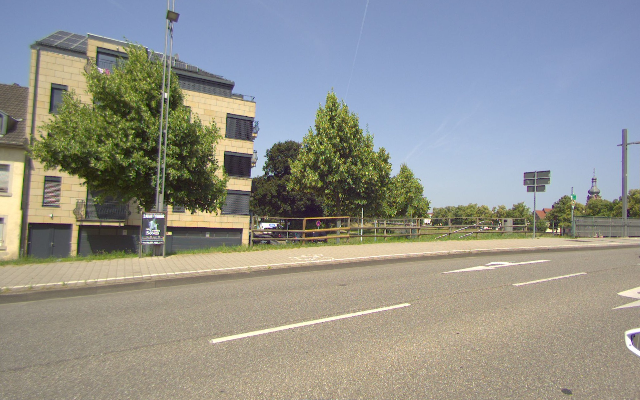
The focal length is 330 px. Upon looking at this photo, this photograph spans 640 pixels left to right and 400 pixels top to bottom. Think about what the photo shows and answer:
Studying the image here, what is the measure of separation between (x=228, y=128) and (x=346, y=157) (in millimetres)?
12896

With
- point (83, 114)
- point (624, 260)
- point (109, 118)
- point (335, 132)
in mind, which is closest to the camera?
point (624, 260)

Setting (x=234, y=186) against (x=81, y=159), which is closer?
(x=81, y=159)

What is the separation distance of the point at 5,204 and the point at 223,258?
58.5 feet

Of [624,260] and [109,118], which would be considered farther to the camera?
[109,118]

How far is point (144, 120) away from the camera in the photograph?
11263 millimetres

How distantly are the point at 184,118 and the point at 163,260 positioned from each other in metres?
5.60

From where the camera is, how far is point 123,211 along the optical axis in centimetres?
2106

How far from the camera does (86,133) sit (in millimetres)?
10754

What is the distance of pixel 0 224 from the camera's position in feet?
60.4

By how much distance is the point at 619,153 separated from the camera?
22.2 metres

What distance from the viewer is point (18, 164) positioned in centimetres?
1869

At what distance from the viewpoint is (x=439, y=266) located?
8.40 meters

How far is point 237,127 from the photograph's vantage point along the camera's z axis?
24.3 m

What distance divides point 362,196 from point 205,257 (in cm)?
813

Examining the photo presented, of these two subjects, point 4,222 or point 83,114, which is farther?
point 4,222

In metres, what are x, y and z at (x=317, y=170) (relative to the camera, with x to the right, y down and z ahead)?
(-0.21, -1.36, 14.45)

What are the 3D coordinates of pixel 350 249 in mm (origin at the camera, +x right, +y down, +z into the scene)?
(917, 1486, 10854)

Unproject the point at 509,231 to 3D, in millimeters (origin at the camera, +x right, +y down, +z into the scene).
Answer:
(10351, 1536, 18192)

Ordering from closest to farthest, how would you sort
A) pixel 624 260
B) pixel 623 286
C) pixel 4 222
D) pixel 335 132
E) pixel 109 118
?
pixel 623 286
pixel 624 260
pixel 109 118
pixel 335 132
pixel 4 222

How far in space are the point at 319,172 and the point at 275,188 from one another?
31.0 m

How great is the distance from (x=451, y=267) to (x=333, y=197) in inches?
328

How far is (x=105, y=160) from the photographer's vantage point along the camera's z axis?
401 inches
